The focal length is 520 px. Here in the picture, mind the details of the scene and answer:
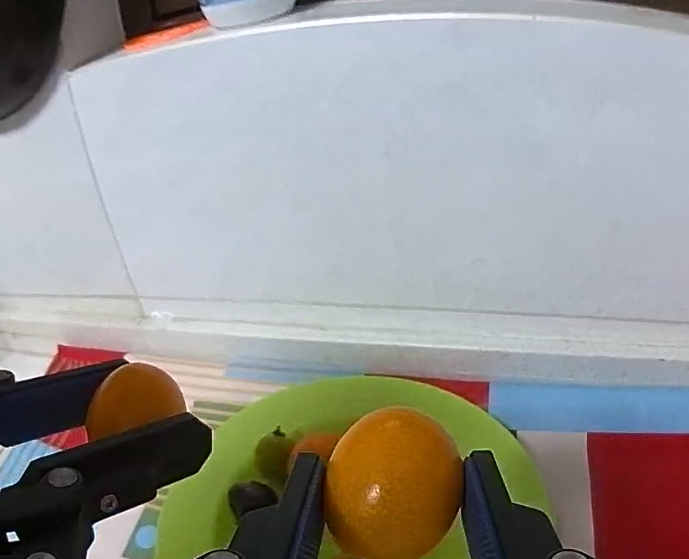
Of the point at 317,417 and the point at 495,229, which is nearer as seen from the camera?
the point at 495,229

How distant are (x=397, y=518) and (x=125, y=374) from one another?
3.64 inches

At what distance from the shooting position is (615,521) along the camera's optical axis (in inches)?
9.49

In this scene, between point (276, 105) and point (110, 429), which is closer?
point (110, 429)

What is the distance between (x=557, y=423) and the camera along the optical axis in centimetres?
30.1

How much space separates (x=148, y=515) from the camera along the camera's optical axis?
0.289 m

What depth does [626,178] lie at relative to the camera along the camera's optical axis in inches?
9.82

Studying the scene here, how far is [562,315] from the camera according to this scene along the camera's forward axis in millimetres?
309

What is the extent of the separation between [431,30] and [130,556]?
1.115 feet

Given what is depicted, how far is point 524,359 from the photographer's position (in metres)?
0.316

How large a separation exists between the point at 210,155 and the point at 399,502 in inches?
10.17

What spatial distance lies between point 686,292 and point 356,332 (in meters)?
0.220

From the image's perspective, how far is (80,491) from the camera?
94 mm

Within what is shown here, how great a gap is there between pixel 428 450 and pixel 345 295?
241mm

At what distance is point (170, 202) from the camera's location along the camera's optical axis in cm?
33.4

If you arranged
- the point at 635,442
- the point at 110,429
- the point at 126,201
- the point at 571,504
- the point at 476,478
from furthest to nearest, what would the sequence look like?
the point at 126,201, the point at 635,442, the point at 571,504, the point at 110,429, the point at 476,478

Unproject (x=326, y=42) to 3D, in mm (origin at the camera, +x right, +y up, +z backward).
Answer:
(-12, 125, -252)

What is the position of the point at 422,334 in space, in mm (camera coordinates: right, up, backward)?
(51, -36, -336)

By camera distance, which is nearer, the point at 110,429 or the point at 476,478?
the point at 476,478

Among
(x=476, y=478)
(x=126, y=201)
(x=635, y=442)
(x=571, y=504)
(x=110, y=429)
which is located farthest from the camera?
(x=126, y=201)

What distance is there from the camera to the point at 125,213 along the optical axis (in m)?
0.349

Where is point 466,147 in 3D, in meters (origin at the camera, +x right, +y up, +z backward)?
(0.064, 0.072, -0.267)

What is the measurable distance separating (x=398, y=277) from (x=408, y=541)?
23.4 centimetres
